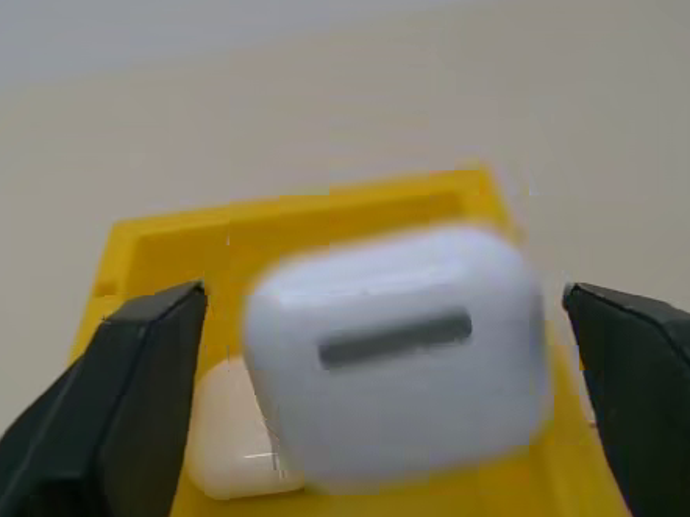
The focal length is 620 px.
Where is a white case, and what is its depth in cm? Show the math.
Pixel: (397, 363)
Edge pixels: (255, 388), (541, 325)
Size in pixels = √((541 - 255)² + (388 - 325)²) = 293 px
Actual size ≈ 4.4 cm
Distance = focal length · actual size / size in pixels = 620 · 4.4 / 293 = 9.3 cm
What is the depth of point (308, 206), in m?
0.188
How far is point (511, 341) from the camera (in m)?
0.090
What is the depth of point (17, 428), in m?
0.064
